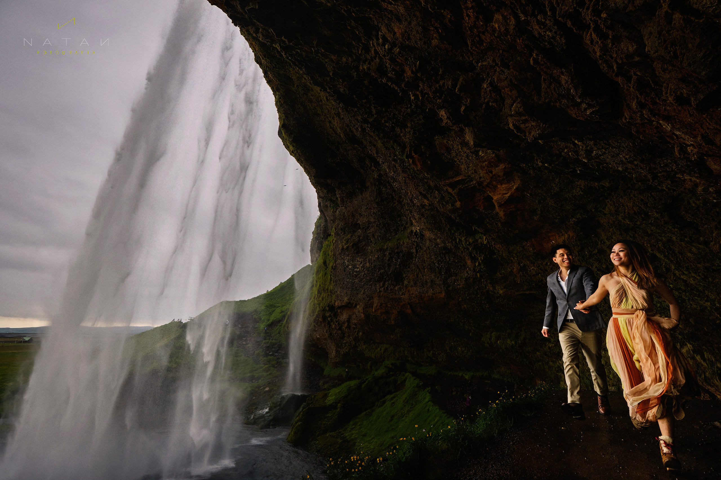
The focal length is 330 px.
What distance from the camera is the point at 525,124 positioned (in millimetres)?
5691

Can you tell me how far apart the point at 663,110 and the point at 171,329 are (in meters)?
29.0

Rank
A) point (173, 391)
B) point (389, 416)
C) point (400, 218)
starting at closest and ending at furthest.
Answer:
1. point (389, 416)
2. point (400, 218)
3. point (173, 391)

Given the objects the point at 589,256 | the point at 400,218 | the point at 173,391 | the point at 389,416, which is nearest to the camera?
the point at 589,256

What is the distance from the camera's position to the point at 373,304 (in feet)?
42.9

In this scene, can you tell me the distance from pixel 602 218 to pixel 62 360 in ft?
52.8

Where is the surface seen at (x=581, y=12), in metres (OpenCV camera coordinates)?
(2.67, -2.75, 3.99)

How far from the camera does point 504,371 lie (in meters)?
10.5

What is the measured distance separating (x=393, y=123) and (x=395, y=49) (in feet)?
6.57

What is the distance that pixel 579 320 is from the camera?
452cm

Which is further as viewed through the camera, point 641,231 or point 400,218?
point 400,218

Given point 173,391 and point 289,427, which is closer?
point 289,427

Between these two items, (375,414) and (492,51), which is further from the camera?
(375,414)

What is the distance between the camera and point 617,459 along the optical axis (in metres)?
4.09

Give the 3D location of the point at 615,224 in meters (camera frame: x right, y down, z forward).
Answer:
(5.06, -0.30, 6.57)

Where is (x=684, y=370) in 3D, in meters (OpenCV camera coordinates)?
(3.32, 1.34, 3.39)

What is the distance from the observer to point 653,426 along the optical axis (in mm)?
4652

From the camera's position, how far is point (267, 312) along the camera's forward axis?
2528 cm

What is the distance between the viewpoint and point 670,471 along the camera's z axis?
3270 mm

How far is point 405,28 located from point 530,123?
2.94 meters

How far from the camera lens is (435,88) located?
6859 millimetres

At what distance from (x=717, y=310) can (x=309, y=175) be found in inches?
538

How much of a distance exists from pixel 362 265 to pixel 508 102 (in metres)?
9.03
